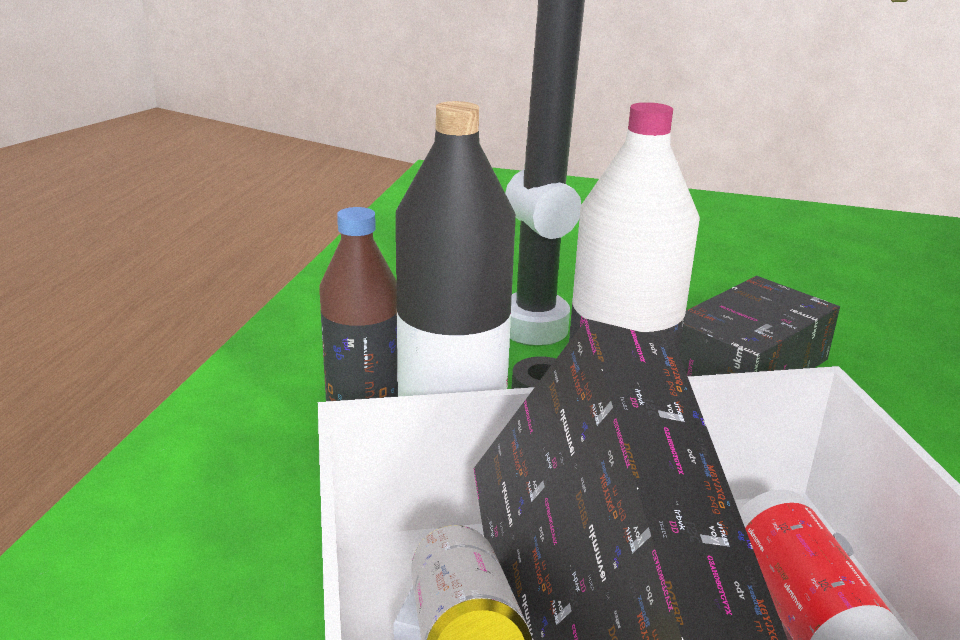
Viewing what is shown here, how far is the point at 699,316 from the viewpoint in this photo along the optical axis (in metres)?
0.898

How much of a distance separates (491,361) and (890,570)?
12.59 inches

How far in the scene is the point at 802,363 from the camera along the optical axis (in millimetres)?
913

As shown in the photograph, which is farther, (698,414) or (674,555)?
(698,414)

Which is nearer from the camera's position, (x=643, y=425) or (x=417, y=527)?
(x=643, y=425)

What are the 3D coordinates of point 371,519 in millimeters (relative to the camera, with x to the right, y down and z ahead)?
(-82, 151, 685)

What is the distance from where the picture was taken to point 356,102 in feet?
12.770

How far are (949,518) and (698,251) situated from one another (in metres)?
0.671

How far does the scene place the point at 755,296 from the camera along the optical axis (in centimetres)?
94.3

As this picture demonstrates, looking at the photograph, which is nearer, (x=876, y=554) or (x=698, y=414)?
(x=698, y=414)

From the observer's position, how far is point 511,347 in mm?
963

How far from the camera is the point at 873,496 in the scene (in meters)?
0.656

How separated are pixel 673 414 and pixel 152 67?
4.494 metres

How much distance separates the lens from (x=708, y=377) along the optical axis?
685 mm

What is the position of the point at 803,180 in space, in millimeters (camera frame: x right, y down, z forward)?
(1091, -470, 3055)

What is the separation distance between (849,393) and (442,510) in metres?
0.319

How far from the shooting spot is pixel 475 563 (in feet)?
1.603
